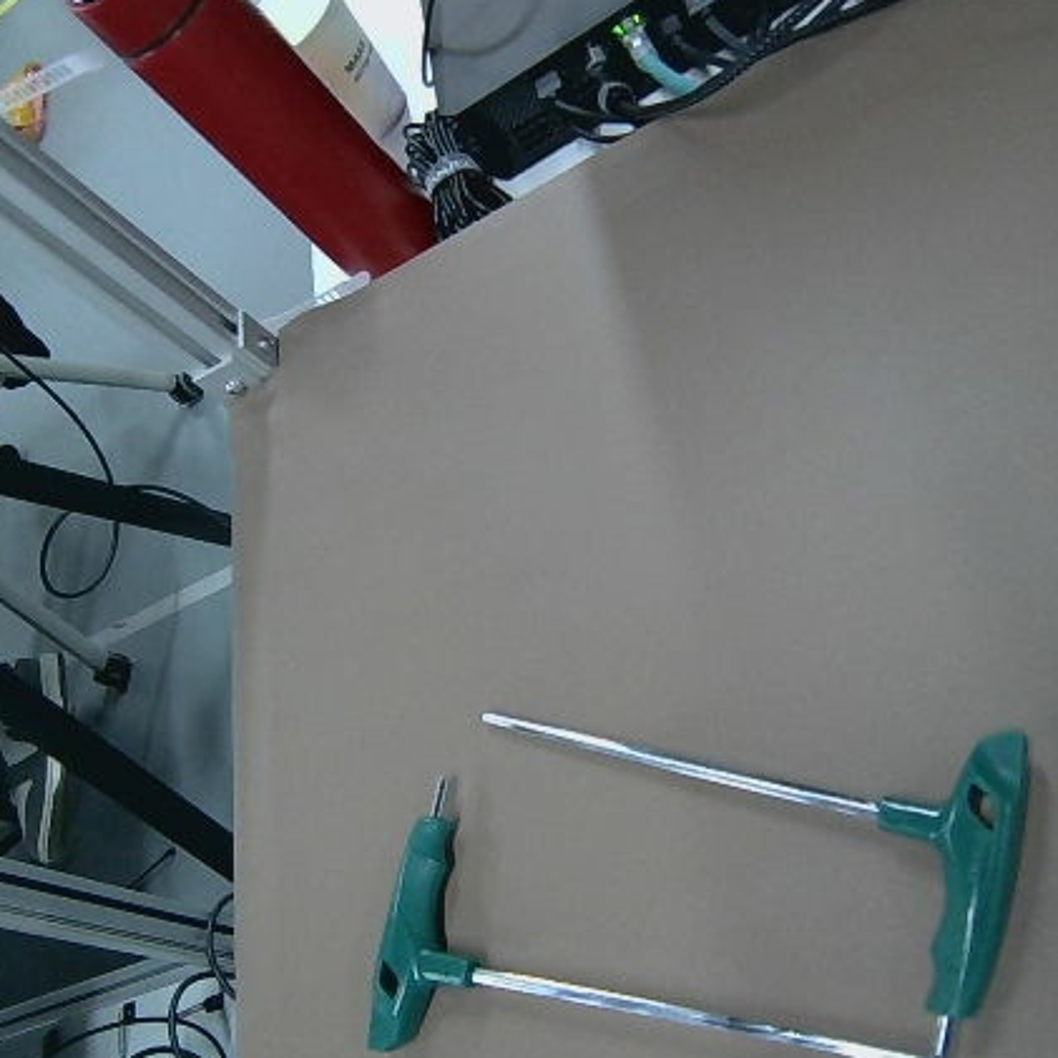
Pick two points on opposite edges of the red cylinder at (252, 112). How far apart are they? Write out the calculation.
Physical span ≈ 6.0 cm
Opposite edges: (218, 148), (302, 60)
Span in pixels = sqrt((302 - 218)^2 + (148 - 60)^2) = 122 px
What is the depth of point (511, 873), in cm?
41.7
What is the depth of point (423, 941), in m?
0.411
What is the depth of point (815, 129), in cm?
48.3
